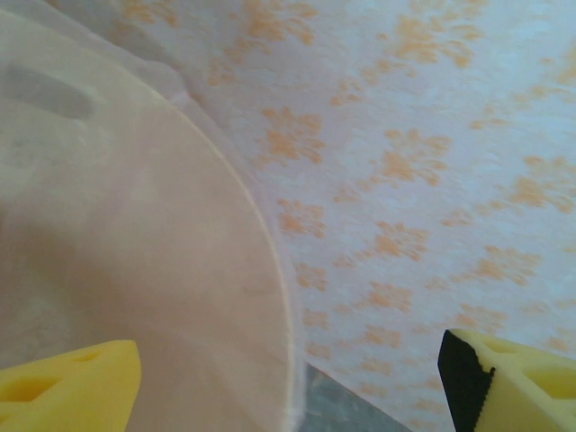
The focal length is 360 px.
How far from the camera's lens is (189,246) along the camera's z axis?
8.18 inches

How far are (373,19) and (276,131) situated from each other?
0.107 meters

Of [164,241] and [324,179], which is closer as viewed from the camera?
[164,241]

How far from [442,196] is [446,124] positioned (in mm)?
65

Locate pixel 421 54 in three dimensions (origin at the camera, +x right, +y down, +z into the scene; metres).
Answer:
(0.083, -0.098, 0.211)

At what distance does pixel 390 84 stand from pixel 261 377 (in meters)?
0.193

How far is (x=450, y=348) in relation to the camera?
8.7 cm

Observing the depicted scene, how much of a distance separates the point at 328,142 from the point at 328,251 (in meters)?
0.133

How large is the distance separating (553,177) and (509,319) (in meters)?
0.187

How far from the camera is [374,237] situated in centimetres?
33.5

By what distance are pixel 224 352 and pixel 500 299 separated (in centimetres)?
29.0

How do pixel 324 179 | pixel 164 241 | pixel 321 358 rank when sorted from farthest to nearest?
pixel 321 358 > pixel 324 179 > pixel 164 241

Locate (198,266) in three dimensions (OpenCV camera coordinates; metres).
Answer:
(-0.050, 0.029, 0.207)

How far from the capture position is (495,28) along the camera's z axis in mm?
192

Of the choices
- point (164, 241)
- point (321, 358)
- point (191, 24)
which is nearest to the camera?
point (164, 241)

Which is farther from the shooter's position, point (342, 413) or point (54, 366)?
point (342, 413)

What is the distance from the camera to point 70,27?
0.264 metres

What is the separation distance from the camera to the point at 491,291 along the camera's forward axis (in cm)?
34.2

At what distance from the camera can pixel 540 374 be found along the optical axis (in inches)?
2.82

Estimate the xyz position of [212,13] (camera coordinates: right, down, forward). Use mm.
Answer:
(-46, -132, 228)

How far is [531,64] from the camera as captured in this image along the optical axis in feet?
0.654

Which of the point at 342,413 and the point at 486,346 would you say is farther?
the point at 342,413

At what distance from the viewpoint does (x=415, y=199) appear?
0.951 ft
